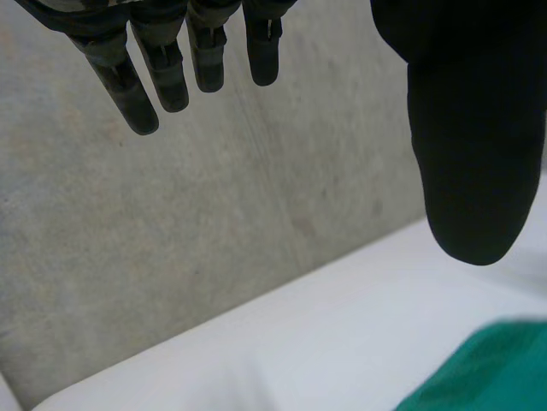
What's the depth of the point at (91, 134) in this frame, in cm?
57.7 cm
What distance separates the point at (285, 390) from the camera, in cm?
43.0 cm
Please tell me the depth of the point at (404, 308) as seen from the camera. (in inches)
19.7 in
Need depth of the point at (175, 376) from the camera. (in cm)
52.8 cm
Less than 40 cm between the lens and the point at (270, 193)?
No
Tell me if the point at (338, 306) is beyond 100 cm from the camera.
No
